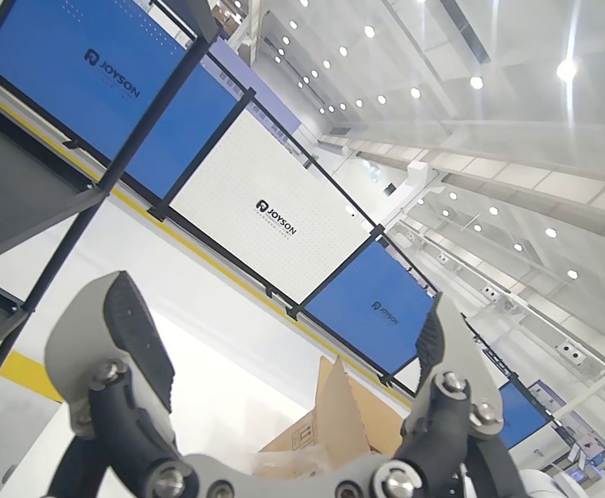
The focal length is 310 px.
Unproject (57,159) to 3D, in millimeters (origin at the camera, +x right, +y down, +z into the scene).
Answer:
(-434, -161, 522)

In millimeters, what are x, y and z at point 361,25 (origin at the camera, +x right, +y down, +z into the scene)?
(1245, -4836, 6974)

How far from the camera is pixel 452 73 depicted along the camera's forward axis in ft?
22.53

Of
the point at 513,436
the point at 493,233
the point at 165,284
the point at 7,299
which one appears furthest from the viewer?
the point at 493,233

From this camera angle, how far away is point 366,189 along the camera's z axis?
270.50 inches

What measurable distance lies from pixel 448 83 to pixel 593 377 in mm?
6992

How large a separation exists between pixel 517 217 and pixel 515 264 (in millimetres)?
1194

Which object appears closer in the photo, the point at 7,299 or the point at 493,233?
the point at 7,299

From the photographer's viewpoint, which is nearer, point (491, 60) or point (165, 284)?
point (165, 284)

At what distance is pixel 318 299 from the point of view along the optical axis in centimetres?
291.6

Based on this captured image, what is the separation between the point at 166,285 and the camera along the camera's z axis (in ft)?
6.00

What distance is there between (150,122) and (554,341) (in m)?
8.61

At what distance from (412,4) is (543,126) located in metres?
3.47

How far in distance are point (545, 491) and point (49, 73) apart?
290.1 cm

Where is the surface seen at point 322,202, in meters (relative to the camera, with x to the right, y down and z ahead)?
(0.166, -0.377, 2.575)

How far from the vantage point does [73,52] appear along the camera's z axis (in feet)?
6.26

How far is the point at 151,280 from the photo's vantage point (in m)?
1.75

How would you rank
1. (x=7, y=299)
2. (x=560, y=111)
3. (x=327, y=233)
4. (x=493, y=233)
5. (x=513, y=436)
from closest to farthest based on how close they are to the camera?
1. (x=7, y=299)
2. (x=327, y=233)
3. (x=513, y=436)
4. (x=560, y=111)
5. (x=493, y=233)

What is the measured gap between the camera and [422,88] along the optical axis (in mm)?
7680

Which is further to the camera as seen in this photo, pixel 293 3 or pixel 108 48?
pixel 293 3

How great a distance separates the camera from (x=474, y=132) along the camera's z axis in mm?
7431

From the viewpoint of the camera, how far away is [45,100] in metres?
1.98

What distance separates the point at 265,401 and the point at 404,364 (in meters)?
3.15
